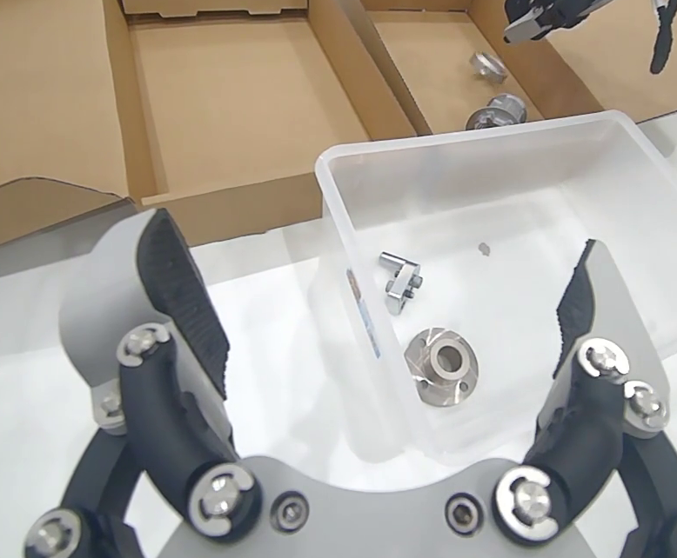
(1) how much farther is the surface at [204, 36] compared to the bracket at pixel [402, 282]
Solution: 10.7 centimeters.
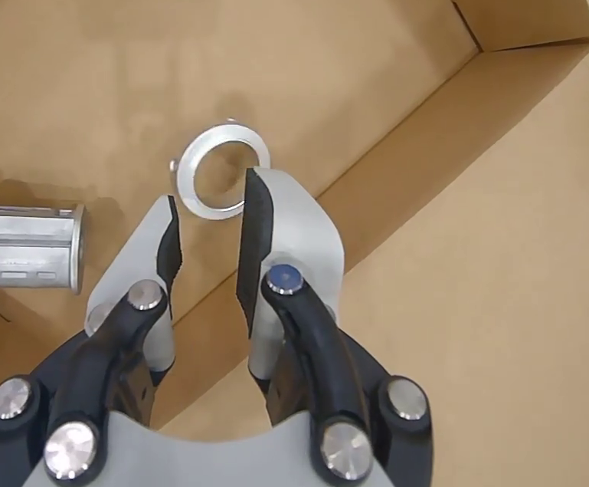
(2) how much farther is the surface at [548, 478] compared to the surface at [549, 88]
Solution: 6.0 centimeters.
